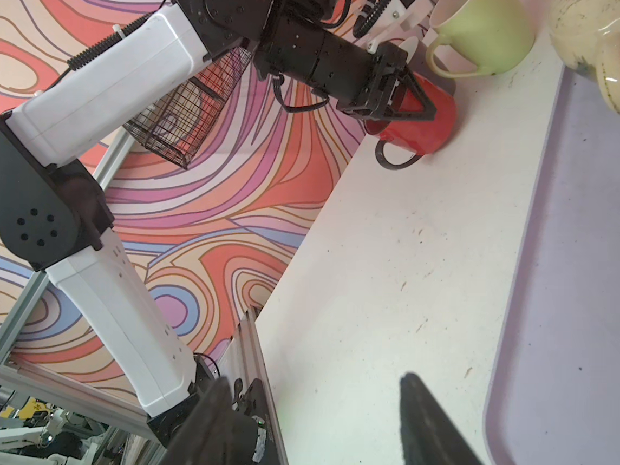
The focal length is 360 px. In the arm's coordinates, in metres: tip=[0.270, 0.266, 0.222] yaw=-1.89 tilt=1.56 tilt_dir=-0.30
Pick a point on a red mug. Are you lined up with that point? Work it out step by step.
Red mug: pixel (422, 137)
Spot straight below the gripper: below the picture
Offset right in the picture ≈ 0.033 m
Offset up in the picture ≈ 0.364 m
Picture right, in the arm's axes = (cos(yaw), sin(yaw)) = (cos(-1.89), sin(-1.89)) = (-0.314, -0.949)
Picture up, in the arm's axes = (-sin(yaw), cos(yaw)) = (0.949, -0.314)
Move = offset right · picture right + offset up · picture up = 0.033 · (-0.314, -0.949) + 0.364 · (0.949, -0.314) = (0.335, -0.146) m
New position = tip + move = (0.270, 0.266) + (0.335, -0.146) = (0.605, 0.120) m
Length of the move = √(0.335² + (-0.146)²) = 0.365 m
Lined up (within 0.02 m)? 0.365 ≥ 0.02, so no
